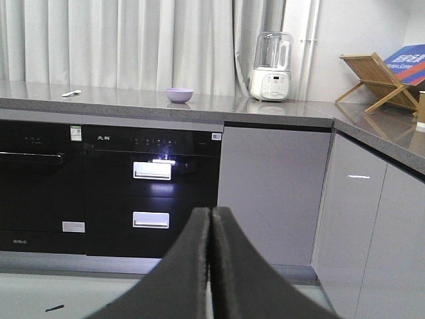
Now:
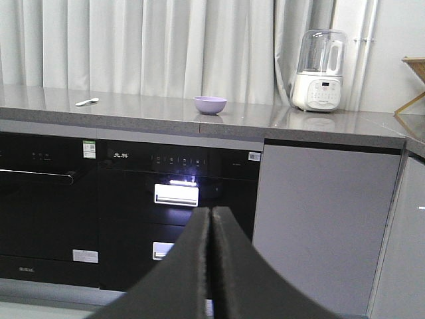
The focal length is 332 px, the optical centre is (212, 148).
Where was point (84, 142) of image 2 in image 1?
[71, 127]
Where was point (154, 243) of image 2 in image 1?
[134, 213]
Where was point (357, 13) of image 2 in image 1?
[302, 18]
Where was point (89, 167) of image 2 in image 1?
[76, 148]
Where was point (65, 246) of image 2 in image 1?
[55, 219]
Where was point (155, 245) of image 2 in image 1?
[135, 214]
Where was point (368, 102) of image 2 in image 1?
[314, 93]
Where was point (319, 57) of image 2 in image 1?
[271, 55]
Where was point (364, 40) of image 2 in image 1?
[309, 41]
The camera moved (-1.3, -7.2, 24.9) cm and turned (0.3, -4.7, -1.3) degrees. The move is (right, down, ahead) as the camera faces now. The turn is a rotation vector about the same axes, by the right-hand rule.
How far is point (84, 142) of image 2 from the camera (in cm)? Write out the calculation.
Same point in image 1: (71, 127)
Lens distortion: small
Without the rotation = (71, 127) rotated by (-0.3, 4.7, 1.3) degrees = (103, 127)
Parallax in x = 103 - 84 = 19 px
Pixels from centre = 103 - 212 = -109 px
Depth = (focal length · move right - pixels from centre · move ahead) / parallax = (332 · (-1.3) - (-109) · 24.9) / 19 = (-431.6 - (-2714.1)) / 19 = 2282.5 / 19 = 120.1 cm
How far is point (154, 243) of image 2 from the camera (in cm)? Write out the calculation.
Same point in image 1: (134, 213)
Lens distortion: small
Without the rotation = (134, 213) rotated by (-0.3, 4.7, 1.3) degrees = (161, 212)
Parallax in y = 212 - 243 = -31 px
Pixels from centre = 212 - 148 = 64 px
Depth = (focal length · move down - pixels from centre · move ahead) / parallax = (332 · (-7.2) - 64 · 24.9) / (-31) = (-2390.4 - 1593.6) / (-31) = -3984 / (-31) = 128.5 cm
